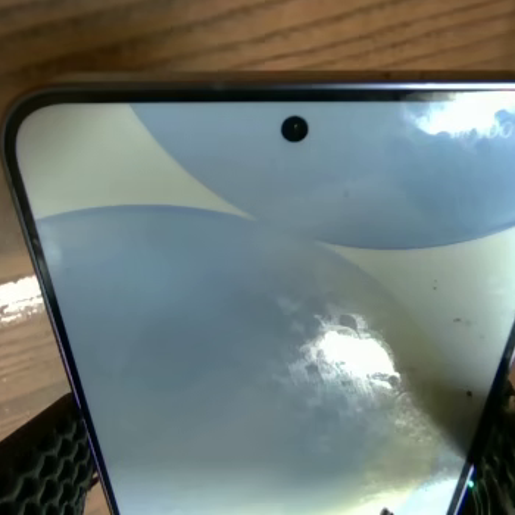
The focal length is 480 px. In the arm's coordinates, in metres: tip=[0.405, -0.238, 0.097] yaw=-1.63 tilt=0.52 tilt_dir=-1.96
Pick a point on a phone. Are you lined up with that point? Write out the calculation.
Phone: at (292, 233)
Spot straight below the gripper: (261, 420)
Error right in the picture ≈ 0.002 m
Error up in the picture ≈ 0.047 m
Picture right, in the arm's axes = (cos(yaw), sin(yaw)) = (cos(-1.63), sin(-1.63)) = (-0.059, -0.998)
Picture up, in the arm's axes = (-sin(yaw), cos(yaw)) = (0.998, -0.059)
Move = error right * picture right + error up * picture up = 0.002 * (-0.059, -0.998) + 0.047 * (0.998, -0.059) = (0.047, -0.005) m
New position = tip + move = (0.405, -0.238) + (0.047, -0.005) = (0.452, -0.243) m
Distance to move = sqrt(0.047^2 + (-0.005)^2) = 0.047 m
Lined up (within 0.02 m)? 0.047 >= 0.02, so no
